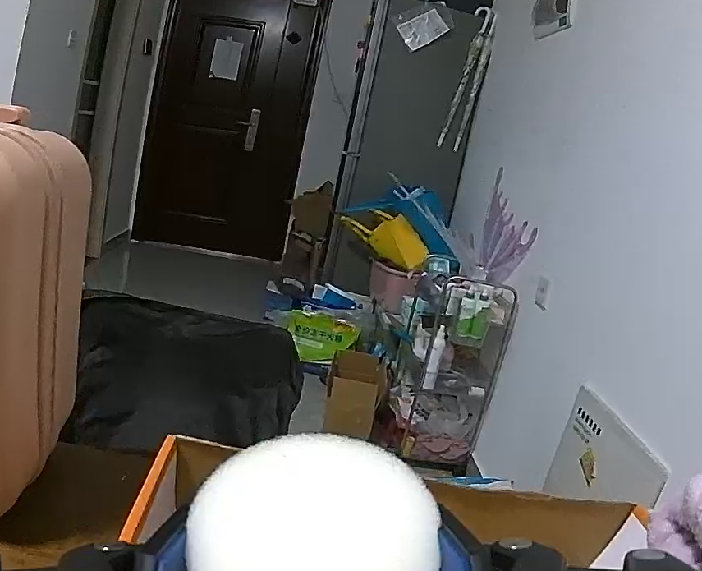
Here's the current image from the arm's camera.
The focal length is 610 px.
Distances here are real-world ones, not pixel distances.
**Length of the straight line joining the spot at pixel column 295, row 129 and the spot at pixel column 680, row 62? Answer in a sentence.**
The 3D distance between the spot at pixel column 295, row 129 and the spot at pixel column 680, row 62 comes to 355 centimeters.

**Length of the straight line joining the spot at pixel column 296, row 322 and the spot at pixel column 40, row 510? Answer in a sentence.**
The 3D distance between the spot at pixel column 296, row 322 and the spot at pixel column 40, row 510 comes to 225 centimeters.

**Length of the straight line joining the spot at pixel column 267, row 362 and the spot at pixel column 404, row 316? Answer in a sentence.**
The 3D distance between the spot at pixel column 267, row 362 and the spot at pixel column 404, row 316 comes to 129 centimeters.

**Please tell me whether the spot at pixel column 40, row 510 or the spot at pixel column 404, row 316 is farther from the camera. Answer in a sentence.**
For the spot at pixel column 40, row 510 versus the spot at pixel column 404, row 316, the deeper object is the spot at pixel column 404, row 316.

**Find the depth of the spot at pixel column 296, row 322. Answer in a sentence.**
By my estimate, the spot at pixel column 296, row 322 is 260 centimeters from the camera.

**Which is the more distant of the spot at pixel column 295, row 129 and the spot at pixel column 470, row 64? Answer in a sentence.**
Out of the spot at pixel column 295, row 129 and the spot at pixel column 470, row 64, the one further from the camera is the spot at pixel column 295, row 129.

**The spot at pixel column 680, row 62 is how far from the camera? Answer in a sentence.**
In camera coordinates, the spot at pixel column 680, row 62 has a depth of 119 centimeters.

